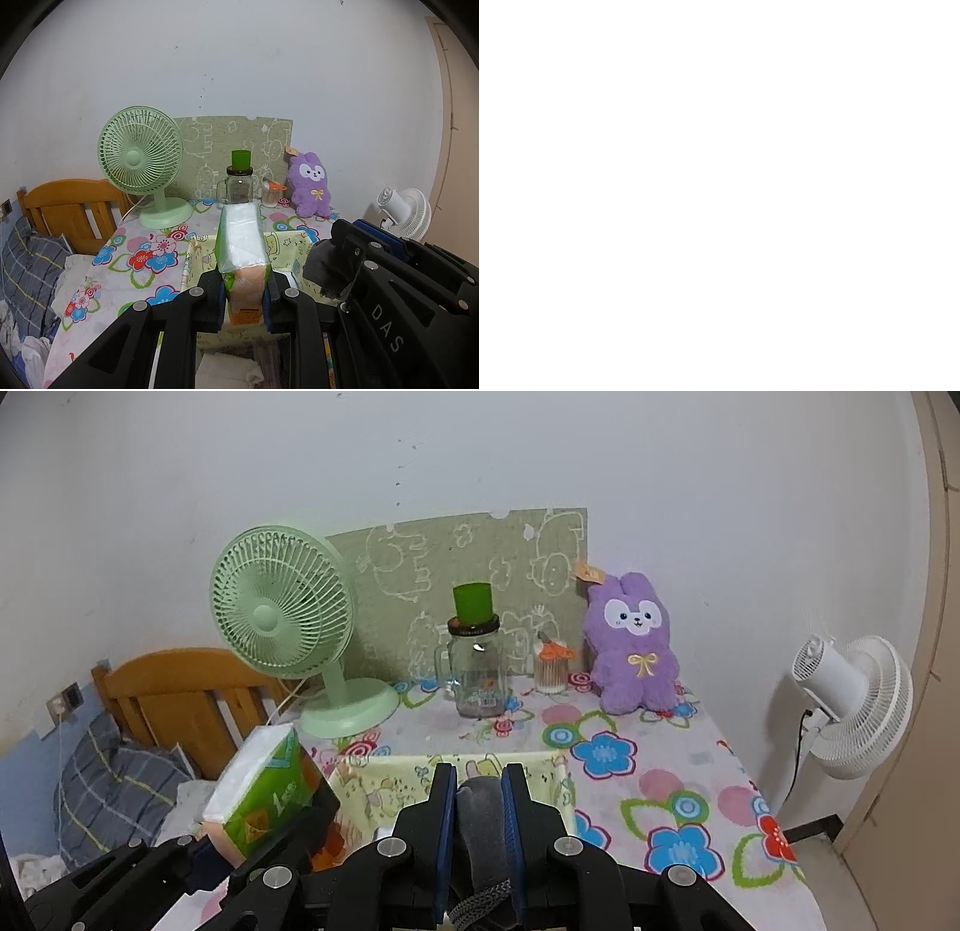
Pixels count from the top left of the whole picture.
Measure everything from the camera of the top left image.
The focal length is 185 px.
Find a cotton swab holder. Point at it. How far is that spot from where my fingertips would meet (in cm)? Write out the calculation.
Where the fingertips would meet: at (241, 257), depth ≈ 13.1 cm
Cotton swab holder: at (270, 194), depth ≈ 56.6 cm
Forward = object depth − fingertip depth = 56.6 − 13.1 = 43.5 cm
Right of the fingertips ≈ 9.2 cm
Down from the fingertips ≈ -7.9 cm
Distance = √(forward² + right² + down²) = √(43.5² + 9.2² + (-7.9)²) = 45.2 cm
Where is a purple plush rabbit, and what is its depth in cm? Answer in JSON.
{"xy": [311, 185], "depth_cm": 52.2}
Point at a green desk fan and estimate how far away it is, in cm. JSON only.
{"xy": [140, 161], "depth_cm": 33.8}
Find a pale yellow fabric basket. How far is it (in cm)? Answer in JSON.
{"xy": [299, 236], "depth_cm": 30.2}
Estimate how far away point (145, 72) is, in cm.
40.9
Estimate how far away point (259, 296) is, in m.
0.08
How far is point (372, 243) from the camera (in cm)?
8.6
